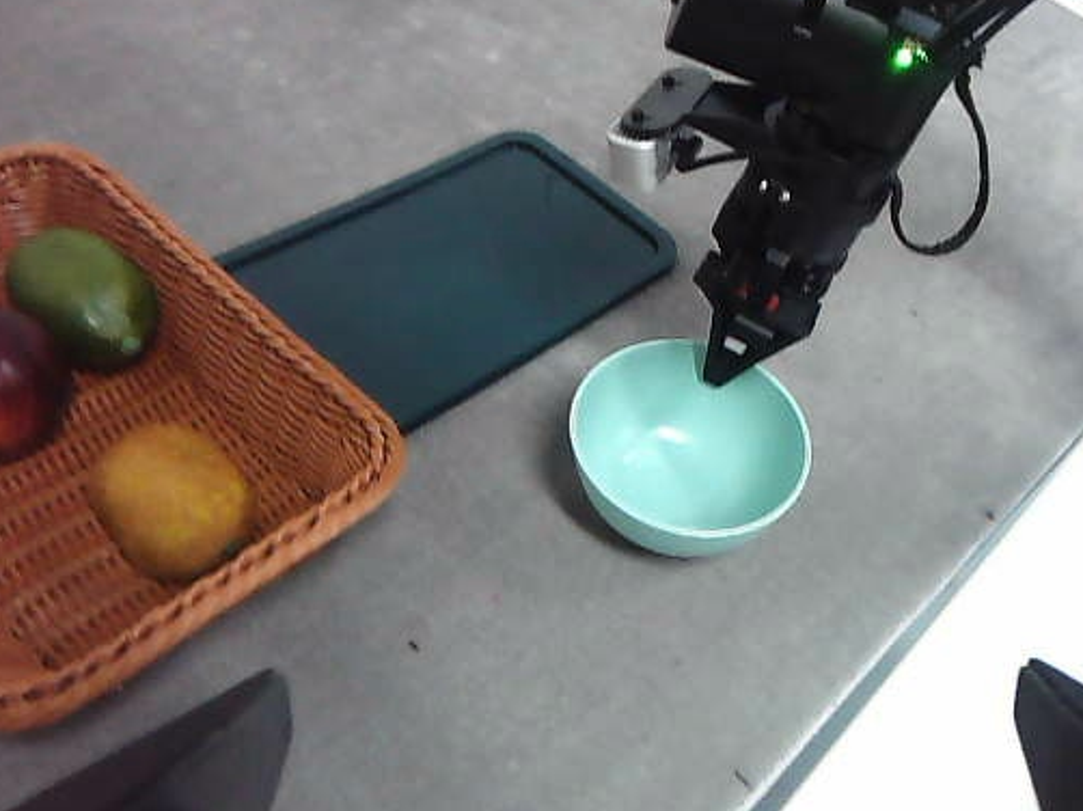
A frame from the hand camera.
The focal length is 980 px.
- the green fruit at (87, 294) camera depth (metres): 0.459
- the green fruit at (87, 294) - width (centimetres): 4.9
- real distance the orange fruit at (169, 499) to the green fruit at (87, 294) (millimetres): 126
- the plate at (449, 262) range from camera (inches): 23.5
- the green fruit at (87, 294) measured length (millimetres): 75
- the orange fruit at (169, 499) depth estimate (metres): 0.406
